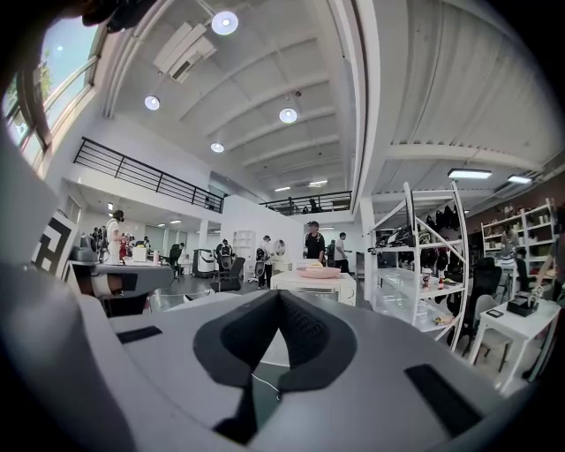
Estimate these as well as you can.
1. Let me check the distance from the shallow pink dish at x=320, y=273 to the spot at x=162, y=162. Measure in metres. Digits only.
6.15
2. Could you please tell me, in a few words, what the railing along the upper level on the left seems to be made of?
Black-painted metal
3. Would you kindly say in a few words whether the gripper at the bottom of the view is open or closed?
It appears closed
4. If you measured from the camera, would the spot at x=242, y=103 or the spot at x=226, y=119 be closer?
spot at x=242, y=103
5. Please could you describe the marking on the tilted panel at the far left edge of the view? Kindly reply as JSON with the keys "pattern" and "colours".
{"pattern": "blocky, angular shapes like a square visual marker", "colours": ["black", "white"]}
6. Estimate depth: the spot at x=162, y=162. Measure in metres. Digits only.
3.77
7. Which of the spot at x=207, y=164 and the shallow pink dish at x=320, y=273 is the camera farther from?
spot at x=207, y=164
